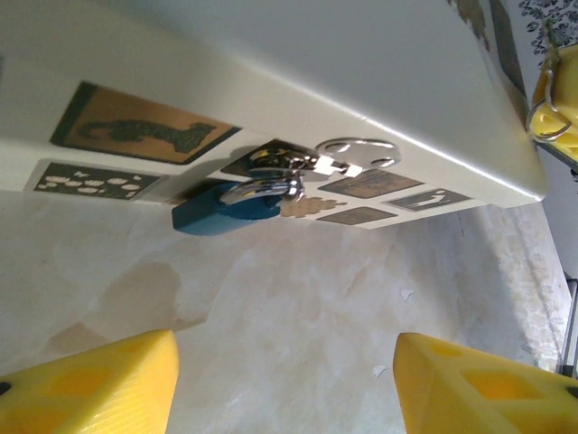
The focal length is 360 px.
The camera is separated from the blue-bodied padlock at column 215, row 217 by 0.10 meters.
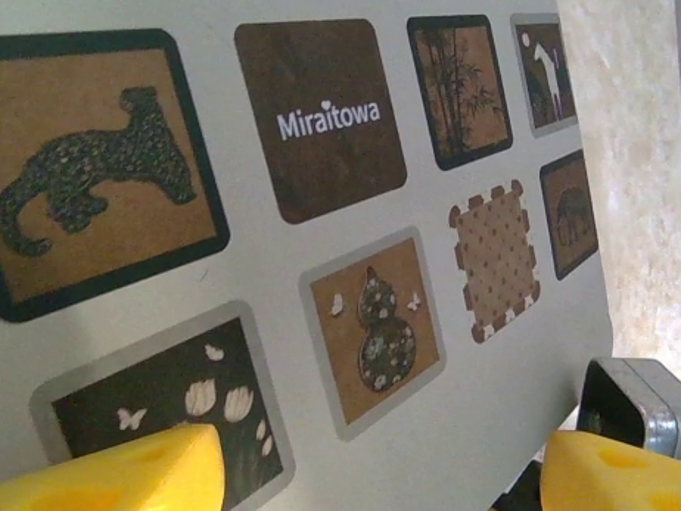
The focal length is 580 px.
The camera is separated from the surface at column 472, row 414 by 0.16 meters.
